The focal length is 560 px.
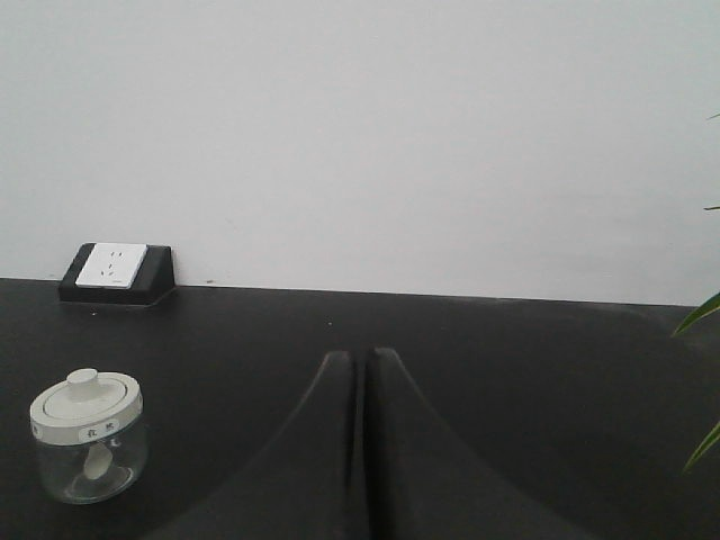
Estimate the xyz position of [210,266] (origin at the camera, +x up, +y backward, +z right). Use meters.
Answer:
(-0.023, -0.909, -0.239)

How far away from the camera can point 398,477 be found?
0.243 feet

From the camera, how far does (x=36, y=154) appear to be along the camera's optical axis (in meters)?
0.880

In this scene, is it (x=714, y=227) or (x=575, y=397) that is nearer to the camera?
(x=575, y=397)

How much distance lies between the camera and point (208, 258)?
904 millimetres

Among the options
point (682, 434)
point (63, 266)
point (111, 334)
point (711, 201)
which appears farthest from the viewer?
point (63, 266)

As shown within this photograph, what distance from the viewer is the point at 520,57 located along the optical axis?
0.762 meters

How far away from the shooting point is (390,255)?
871 millimetres

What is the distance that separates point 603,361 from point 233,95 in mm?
617

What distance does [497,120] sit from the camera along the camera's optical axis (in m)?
0.792

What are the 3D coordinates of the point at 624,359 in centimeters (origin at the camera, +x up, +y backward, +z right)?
(-13.2, -68.8, 32.9)

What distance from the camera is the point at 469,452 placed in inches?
3.30

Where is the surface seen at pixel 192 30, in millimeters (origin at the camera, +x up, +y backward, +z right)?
(313, -792, -232)

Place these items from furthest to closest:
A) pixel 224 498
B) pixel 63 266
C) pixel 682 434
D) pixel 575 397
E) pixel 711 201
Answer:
pixel 63 266 > pixel 711 201 > pixel 575 397 > pixel 682 434 > pixel 224 498

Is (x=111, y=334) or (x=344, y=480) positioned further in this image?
(x=111, y=334)

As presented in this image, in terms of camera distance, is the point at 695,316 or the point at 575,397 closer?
the point at 695,316

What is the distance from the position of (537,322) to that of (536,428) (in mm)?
259

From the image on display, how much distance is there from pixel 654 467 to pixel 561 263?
15.77 inches

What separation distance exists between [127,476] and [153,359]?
23.8 centimetres

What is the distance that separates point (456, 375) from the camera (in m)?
0.644

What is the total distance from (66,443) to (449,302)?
56.3 centimetres

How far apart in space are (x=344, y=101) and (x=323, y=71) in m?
0.051

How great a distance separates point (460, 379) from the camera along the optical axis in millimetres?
633
